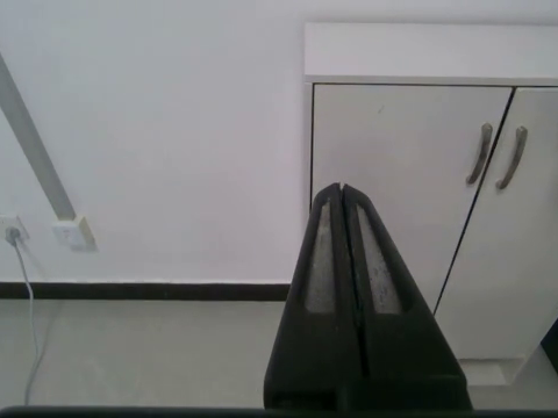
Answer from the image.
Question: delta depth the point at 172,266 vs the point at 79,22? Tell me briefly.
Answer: That's about 34.5 centimeters.

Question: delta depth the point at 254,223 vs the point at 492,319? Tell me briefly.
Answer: That's about 21.7 centimeters.

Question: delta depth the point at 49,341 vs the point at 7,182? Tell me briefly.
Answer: That's about 13.9 centimeters.

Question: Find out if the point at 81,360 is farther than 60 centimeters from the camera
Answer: yes

